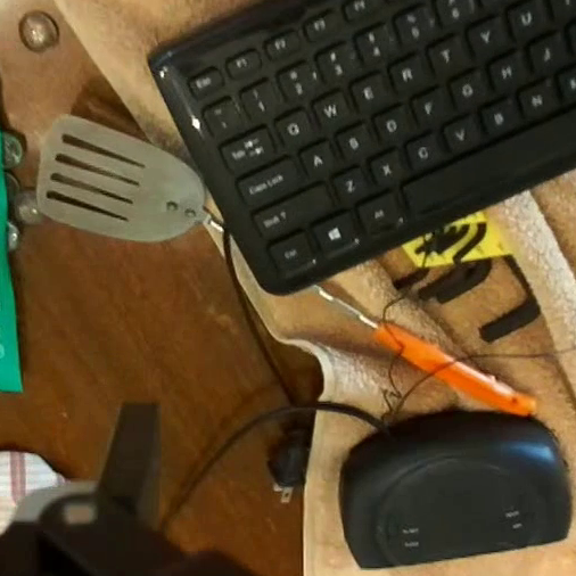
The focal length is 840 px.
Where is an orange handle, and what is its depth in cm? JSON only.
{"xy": [476, 385], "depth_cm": 47.2}
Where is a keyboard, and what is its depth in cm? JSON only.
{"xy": [471, 58], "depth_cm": 38.5}
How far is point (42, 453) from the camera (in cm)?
53.1
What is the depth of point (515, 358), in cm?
48.9
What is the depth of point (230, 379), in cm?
50.5
